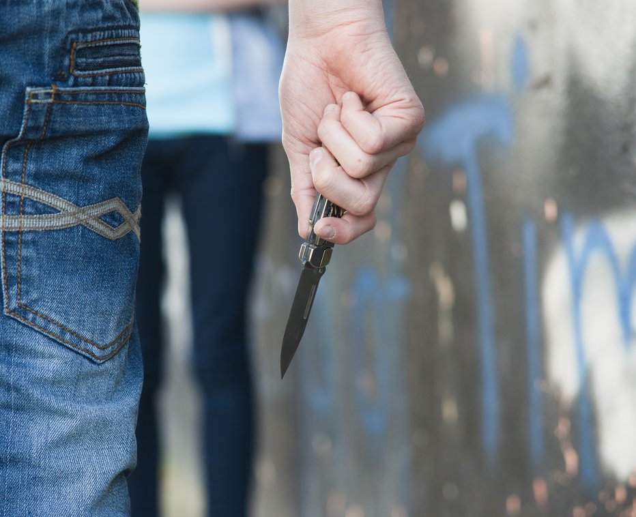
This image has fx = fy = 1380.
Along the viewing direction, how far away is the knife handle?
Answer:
Approximately 0.886 metres.
